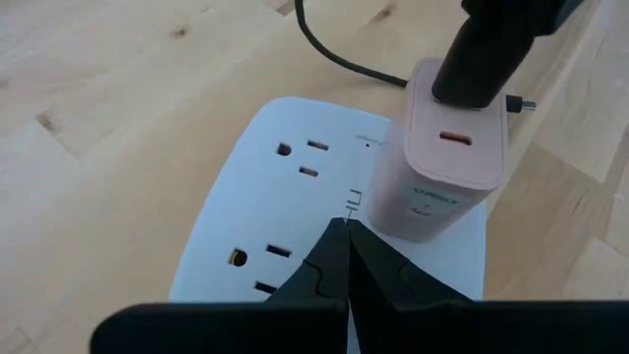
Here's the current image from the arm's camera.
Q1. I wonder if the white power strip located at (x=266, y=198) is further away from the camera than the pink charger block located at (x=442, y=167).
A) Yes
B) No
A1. A

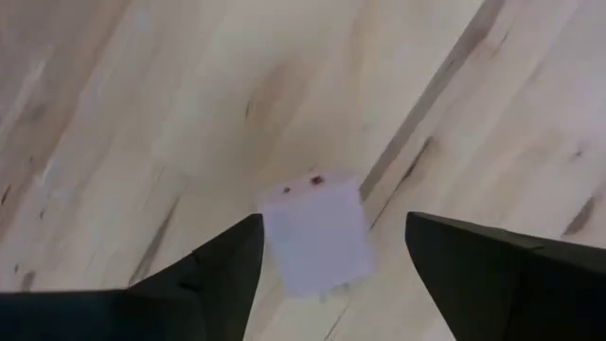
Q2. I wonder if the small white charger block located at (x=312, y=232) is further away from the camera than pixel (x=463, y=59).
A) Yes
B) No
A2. B

